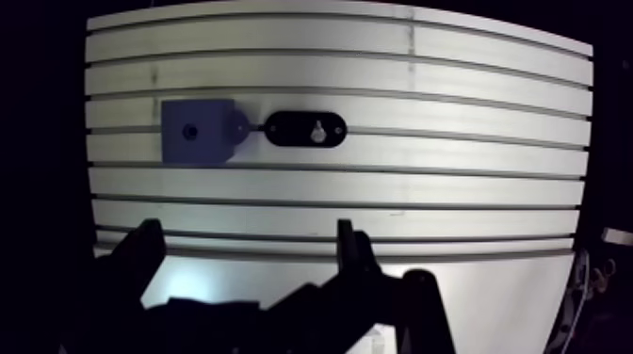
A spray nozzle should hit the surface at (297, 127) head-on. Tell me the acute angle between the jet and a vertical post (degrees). 6
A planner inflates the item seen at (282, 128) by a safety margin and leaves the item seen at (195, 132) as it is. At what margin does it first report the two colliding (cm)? 2.1
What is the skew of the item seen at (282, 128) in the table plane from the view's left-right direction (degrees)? 4
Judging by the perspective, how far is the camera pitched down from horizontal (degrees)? 79
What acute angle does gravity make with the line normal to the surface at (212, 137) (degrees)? 1
